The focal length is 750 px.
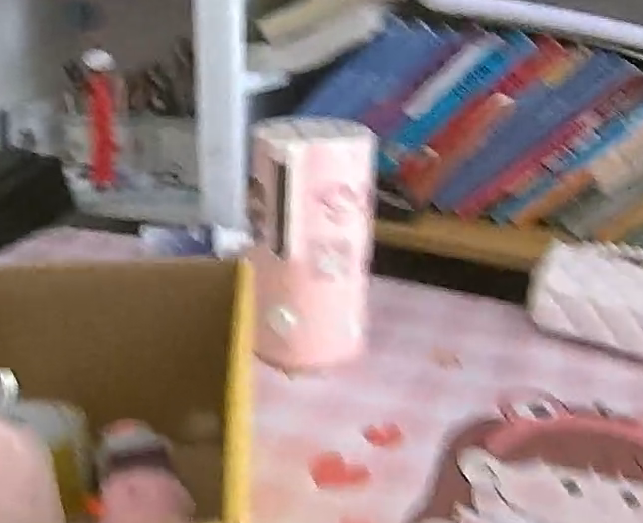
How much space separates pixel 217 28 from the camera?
2.202 feet

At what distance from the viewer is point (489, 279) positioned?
2.289ft

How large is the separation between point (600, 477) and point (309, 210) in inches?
9.65

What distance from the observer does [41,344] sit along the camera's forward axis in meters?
0.40

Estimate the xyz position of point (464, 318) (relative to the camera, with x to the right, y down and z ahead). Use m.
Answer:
(0.118, 0.045, 0.611)

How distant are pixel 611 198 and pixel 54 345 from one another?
52.1cm

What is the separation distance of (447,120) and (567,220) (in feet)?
0.49

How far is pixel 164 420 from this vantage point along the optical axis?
1.382 ft

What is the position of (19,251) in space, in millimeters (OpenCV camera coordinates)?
(-313, -19, 742)

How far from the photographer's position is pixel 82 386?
0.41 m

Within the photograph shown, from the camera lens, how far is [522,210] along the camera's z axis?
2.342 feet

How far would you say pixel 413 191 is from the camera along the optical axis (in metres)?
0.73

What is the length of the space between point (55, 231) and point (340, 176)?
0.44m

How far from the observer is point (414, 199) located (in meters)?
0.73

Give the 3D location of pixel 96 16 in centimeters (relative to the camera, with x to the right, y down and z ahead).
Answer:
(-32.7, -37.8, 105.1)

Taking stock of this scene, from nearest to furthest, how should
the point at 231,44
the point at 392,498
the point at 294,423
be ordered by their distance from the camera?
1. the point at 392,498
2. the point at 294,423
3. the point at 231,44

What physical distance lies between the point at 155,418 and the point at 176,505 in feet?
0.44

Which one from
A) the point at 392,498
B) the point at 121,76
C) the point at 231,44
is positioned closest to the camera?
the point at 392,498

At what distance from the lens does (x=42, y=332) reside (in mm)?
397

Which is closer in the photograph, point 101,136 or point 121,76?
point 101,136

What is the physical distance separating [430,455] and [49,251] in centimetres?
47.4

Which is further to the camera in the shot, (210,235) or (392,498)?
(210,235)
